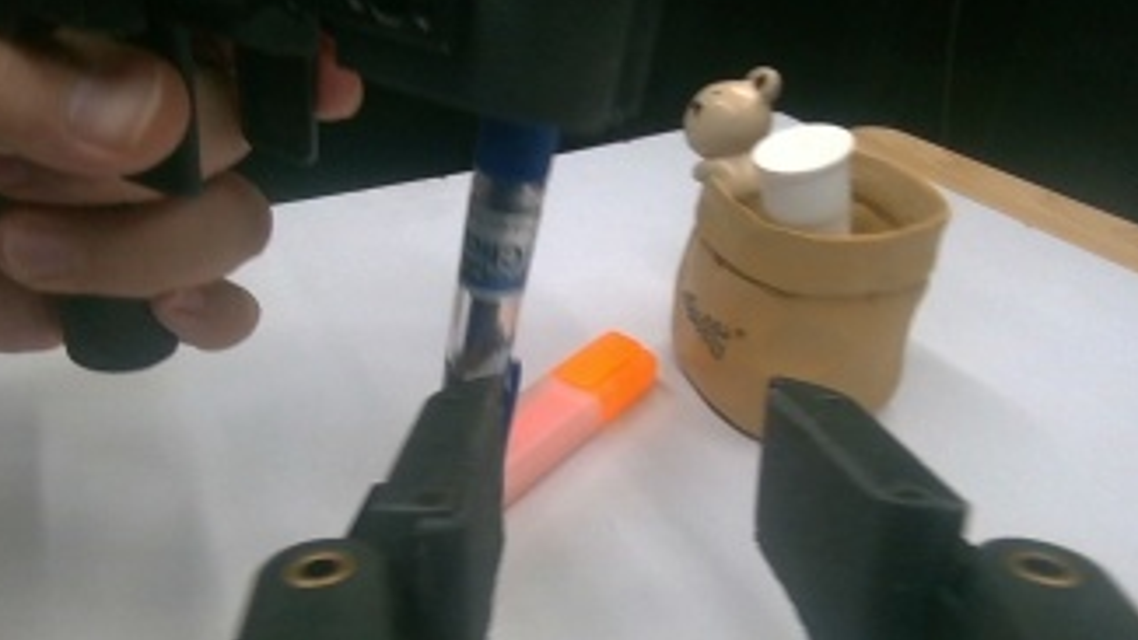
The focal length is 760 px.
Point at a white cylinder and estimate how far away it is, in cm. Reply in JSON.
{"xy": [803, 173], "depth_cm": 20.1}
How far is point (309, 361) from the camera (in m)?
0.30
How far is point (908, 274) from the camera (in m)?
0.22
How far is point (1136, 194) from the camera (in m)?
1.34
